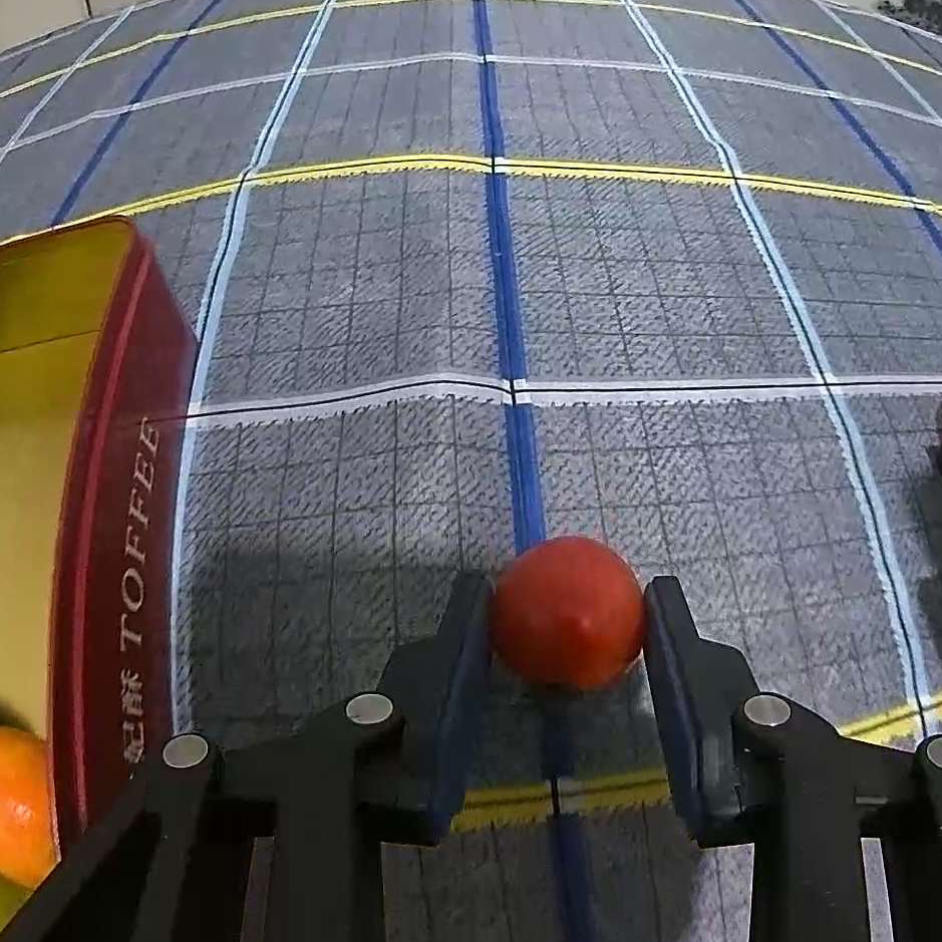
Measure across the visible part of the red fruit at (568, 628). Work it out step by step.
Real size ≈ 2.8 cm
Endpoints: (568, 537), (568, 686)
Apparent size = 686 - 537 = 149 px
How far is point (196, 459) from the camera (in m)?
0.153
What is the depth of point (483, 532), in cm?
15.1
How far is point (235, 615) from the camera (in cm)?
13.3
